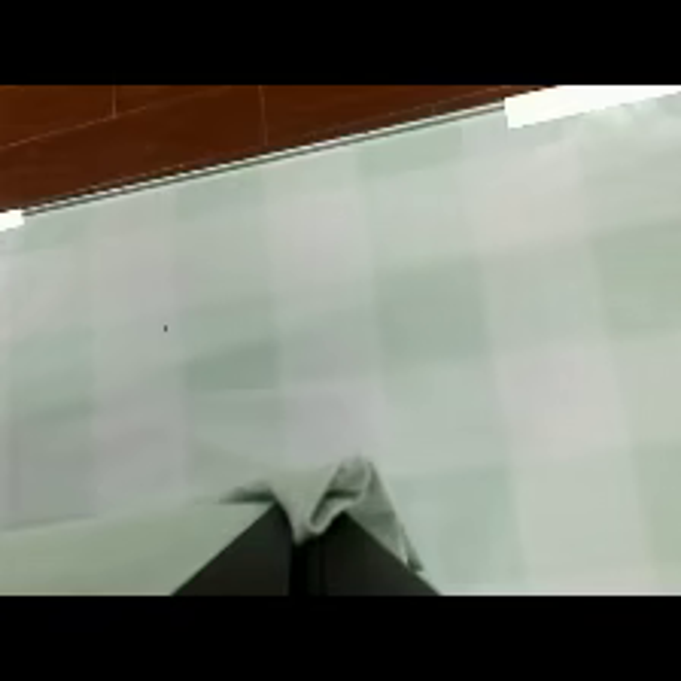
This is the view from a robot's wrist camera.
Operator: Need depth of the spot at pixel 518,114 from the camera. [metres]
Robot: Looks like 0.264 metres.
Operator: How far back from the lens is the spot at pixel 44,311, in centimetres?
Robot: Looks like 29.7 centimetres.
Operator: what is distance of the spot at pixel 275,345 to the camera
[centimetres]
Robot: 26.8 centimetres from the camera.
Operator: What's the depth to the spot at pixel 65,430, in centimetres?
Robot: Looks like 28.2 centimetres.
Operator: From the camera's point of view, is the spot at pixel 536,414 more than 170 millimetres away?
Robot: yes
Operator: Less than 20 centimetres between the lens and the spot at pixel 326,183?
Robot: no
